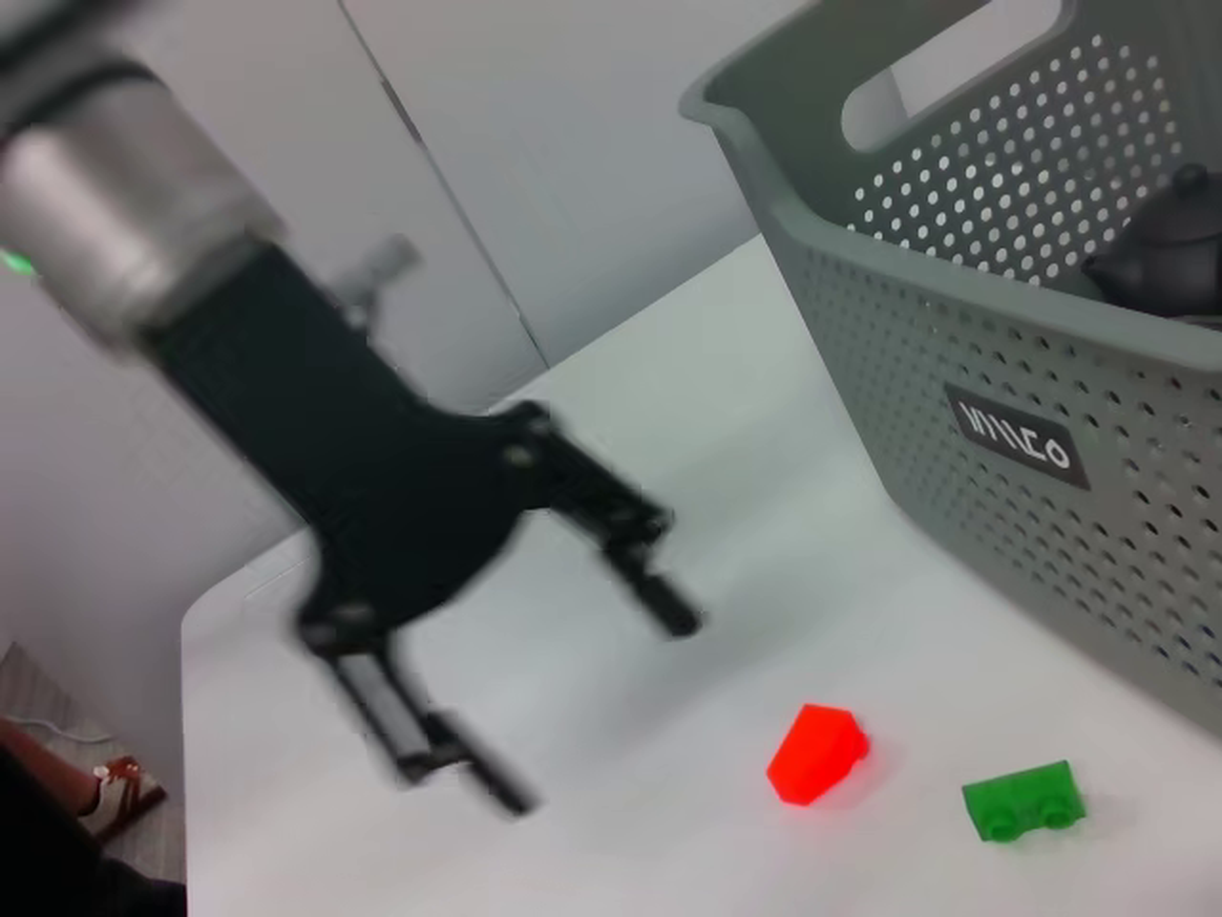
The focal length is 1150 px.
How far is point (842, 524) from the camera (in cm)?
50.4
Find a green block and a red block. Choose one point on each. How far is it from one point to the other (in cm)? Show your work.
Green block: at (1024, 803), depth ≈ 34.2 cm
Red block: at (820, 753), depth ≈ 39.0 cm
Difference in the image plane ≈ 5.2 cm
Depth difference = 39.0 − 34.2 = 4.8 cm
Total distance = √(difference in the image plane² + depth difference²) = √(5.2² + 4.8²) = 7.1 cm
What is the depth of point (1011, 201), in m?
0.506
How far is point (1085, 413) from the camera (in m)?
0.288
